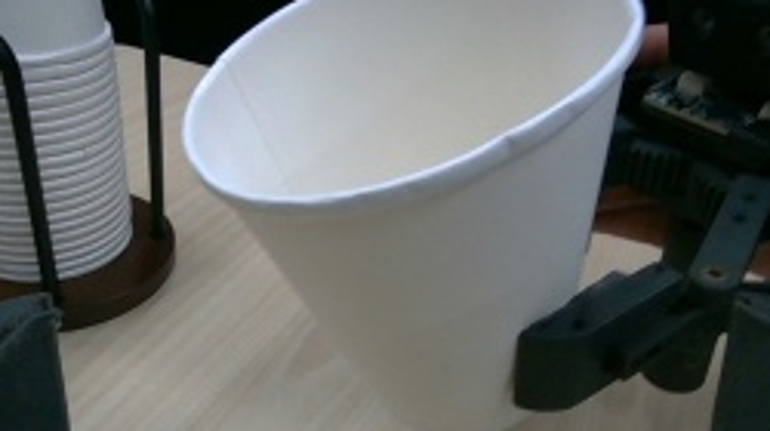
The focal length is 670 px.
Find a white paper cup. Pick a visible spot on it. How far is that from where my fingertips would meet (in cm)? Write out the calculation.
Where the fingertips would meet: at (392, 309), depth ≈ 11.4 cm
White paper cup: at (401, 112), depth ≈ 15.5 cm
Ahead = object depth - fingertip depth = 15.5 - 11.4 = 4.1 cm
Right of the fingertips ≈ 0.6 cm
Down from the fingertips ≈ -4.3 cm
Straight-line distance = √(ahead² + right² + down²) = √(4.1² + 0.6² + (-4.3)²) = 6.0 cm
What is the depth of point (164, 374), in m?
0.269
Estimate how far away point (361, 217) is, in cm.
10.0
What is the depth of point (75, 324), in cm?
28.3
